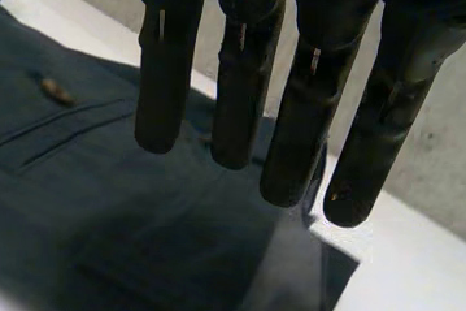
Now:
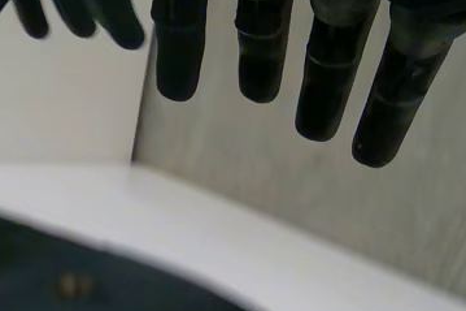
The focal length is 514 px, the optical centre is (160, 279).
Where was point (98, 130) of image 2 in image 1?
out of view
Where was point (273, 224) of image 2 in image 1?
[122, 28]
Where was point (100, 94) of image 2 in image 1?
out of view
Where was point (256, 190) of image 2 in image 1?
out of view
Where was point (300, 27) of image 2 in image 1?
out of view
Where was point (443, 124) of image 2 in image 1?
out of view
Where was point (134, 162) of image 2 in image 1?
out of view
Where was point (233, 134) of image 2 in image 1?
out of view
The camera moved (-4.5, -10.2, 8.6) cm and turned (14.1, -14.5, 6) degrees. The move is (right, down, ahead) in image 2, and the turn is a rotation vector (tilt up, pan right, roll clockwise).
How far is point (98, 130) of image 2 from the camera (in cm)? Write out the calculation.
Match in image 1: out of view, so can't triangulate
Depth ≈ 85.8 cm
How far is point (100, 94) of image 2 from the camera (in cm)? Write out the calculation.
Match in image 1: out of view, so can't triangulate
Depth ≈ 83.3 cm
